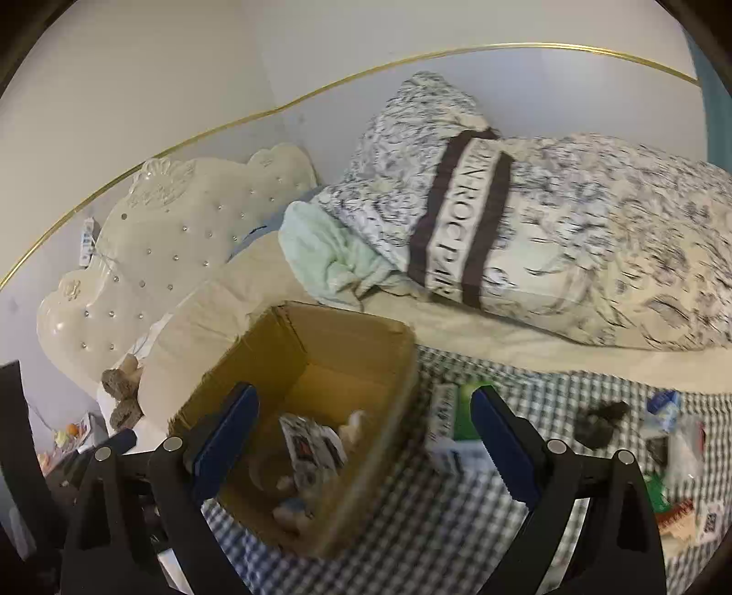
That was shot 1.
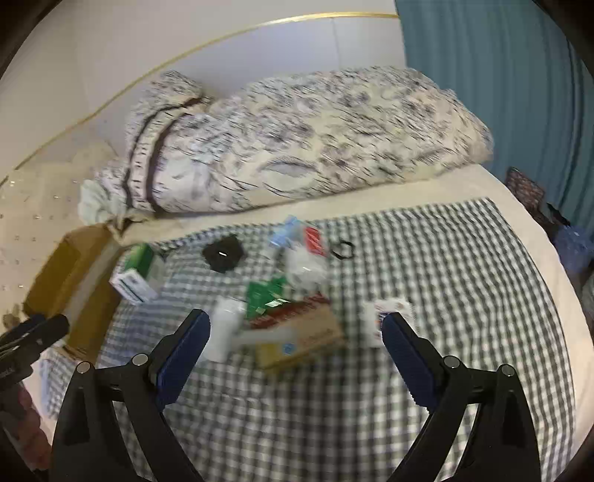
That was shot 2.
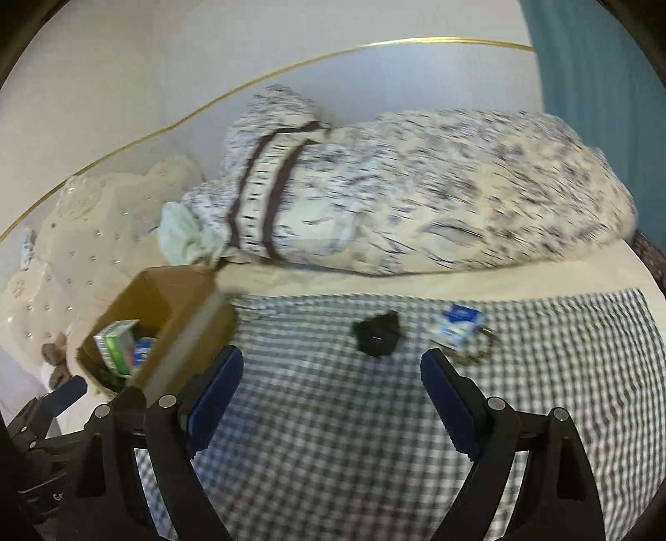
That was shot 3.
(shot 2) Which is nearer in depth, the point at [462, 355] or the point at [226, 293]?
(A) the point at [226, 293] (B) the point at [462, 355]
(B) the point at [462, 355]

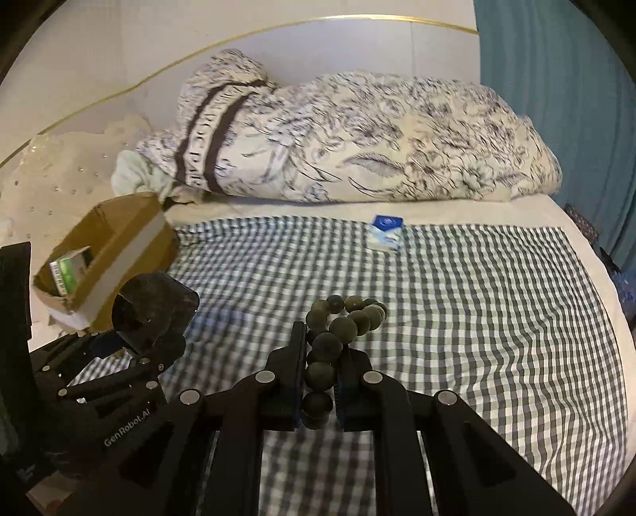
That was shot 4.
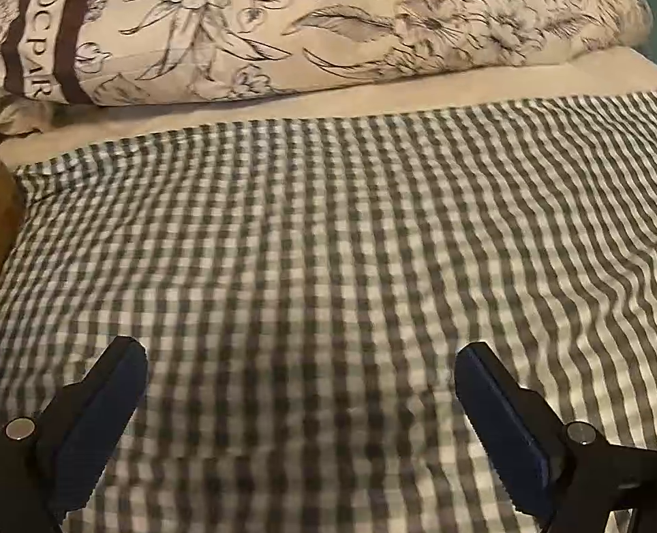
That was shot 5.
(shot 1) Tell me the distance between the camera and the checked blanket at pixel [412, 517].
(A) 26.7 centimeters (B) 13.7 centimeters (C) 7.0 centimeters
(A) 26.7 centimeters

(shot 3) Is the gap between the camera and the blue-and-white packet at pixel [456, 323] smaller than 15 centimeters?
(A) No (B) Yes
(A) No

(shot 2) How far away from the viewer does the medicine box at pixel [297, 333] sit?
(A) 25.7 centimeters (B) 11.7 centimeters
(A) 25.7 centimeters

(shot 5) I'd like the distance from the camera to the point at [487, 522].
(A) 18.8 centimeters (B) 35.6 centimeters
(A) 18.8 centimeters

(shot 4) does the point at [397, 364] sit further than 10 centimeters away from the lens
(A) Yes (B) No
(A) Yes

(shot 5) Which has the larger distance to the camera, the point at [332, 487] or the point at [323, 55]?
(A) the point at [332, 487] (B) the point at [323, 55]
(B) the point at [323, 55]

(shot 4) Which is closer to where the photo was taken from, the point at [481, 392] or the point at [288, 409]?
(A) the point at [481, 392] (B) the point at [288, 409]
(B) the point at [288, 409]

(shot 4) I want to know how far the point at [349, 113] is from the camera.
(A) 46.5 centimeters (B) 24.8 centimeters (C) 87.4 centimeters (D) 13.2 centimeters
(A) 46.5 centimeters

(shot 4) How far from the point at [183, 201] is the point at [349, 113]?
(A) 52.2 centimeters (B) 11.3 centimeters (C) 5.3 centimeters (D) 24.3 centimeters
(A) 52.2 centimeters

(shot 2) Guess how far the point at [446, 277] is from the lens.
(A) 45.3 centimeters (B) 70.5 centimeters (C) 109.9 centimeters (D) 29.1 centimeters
(D) 29.1 centimeters

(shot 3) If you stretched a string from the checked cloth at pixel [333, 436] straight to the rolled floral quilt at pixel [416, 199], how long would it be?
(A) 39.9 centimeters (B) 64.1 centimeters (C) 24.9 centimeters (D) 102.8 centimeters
(A) 39.9 centimeters

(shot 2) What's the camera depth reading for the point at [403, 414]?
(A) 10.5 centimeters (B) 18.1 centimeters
(B) 18.1 centimeters

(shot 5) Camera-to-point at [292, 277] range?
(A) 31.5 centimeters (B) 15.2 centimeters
(A) 31.5 centimeters

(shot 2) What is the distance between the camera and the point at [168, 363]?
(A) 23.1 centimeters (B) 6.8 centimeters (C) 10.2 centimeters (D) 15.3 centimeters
(B) 6.8 centimeters

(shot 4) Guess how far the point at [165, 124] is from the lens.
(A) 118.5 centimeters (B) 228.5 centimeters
(A) 118.5 centimeters

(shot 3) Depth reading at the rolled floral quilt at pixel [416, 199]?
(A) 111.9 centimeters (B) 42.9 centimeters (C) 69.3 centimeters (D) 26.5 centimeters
(B) 42.9 centimeters

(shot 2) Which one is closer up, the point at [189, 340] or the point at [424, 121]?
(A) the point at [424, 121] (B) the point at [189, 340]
(B) the point at [189, 340]

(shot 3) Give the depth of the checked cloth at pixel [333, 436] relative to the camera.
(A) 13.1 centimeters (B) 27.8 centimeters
(B) 27.8 centimeters

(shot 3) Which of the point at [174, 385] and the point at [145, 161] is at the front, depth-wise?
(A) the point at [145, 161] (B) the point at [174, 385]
(B) the point at [174, 385]

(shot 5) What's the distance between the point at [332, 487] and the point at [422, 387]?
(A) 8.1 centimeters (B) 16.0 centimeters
(A) 8.1 centimeters

